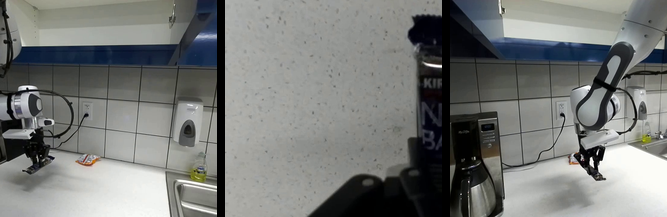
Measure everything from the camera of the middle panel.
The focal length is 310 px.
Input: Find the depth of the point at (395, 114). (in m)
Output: about 0.281 m
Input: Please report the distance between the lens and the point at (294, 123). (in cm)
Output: about 31.5 cm
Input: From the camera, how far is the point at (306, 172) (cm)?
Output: about 32.8 cm
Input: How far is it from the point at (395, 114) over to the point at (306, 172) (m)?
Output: about 0.112 m
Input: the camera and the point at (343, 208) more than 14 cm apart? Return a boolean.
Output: false
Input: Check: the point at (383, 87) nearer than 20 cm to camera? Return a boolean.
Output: false
